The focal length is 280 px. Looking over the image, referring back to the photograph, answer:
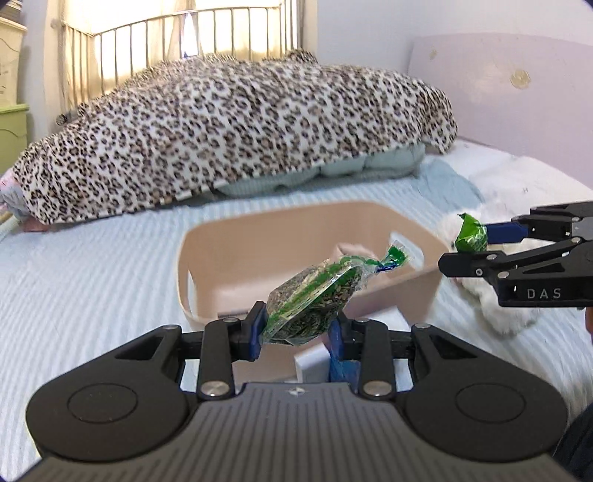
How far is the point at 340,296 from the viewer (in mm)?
119

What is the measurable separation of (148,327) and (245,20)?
6.615 feet

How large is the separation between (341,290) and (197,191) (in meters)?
0.629

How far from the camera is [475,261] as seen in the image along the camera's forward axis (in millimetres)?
160

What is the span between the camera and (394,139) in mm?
738

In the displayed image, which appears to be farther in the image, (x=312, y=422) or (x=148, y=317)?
(x=148, y=317)

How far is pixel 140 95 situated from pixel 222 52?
1.265m

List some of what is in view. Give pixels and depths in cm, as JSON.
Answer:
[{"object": "blue striped bedsheet", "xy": [93, 260], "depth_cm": 45.7}, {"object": "beige basket", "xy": [230, 267], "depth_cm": 40.0}]

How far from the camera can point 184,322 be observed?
33.7 cm

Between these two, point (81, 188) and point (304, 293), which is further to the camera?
point (81, 188)

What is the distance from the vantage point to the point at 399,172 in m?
0.855

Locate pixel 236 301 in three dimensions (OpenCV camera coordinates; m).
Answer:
(-0.089, 0.086, 0.387)

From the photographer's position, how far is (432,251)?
0.318 metres

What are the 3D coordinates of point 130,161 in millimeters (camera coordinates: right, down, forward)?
(-421, -202, 586)

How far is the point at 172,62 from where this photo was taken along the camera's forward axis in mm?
1250

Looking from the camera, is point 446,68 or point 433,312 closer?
point 433,312

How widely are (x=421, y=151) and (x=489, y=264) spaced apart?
828mm

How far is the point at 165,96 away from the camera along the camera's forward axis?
2.012 ft
